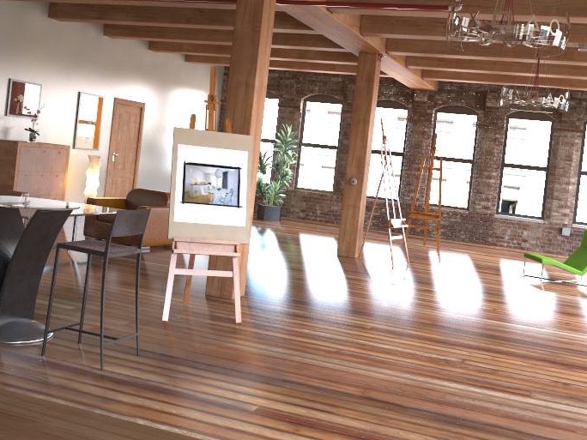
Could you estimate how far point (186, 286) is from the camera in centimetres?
686

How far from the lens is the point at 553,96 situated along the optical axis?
28.8 feet

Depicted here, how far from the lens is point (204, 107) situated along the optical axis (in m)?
16.7

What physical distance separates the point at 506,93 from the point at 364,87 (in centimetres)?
276

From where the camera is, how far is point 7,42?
35.2 feet

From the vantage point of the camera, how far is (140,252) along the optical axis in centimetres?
507

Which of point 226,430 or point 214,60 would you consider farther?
point 214,60

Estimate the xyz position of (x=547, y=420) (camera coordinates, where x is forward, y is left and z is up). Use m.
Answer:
(4.70, -1.54, -1.21)

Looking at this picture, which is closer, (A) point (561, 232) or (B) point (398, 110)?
(A) point (561, 232)

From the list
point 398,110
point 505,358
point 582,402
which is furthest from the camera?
point 398,110

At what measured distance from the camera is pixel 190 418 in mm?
4077

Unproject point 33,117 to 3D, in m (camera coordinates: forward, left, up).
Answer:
(11.44, 3.94, 1.55)

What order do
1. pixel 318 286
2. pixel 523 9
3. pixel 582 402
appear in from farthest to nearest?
pixel 318 286
pixel 582 402
pixel 523 9

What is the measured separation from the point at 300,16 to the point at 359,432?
19.4 ft

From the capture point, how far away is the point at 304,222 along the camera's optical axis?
16.7 m

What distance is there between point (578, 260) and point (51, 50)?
8.59 m

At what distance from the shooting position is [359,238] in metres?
11.5

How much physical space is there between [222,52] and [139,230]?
30.2 ft

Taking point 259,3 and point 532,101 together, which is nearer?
point 259,3

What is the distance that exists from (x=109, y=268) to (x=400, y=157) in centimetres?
913

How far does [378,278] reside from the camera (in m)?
9.72

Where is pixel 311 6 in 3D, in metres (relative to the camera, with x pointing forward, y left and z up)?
(8.19, -0.20, 2.34)

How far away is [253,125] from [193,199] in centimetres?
122
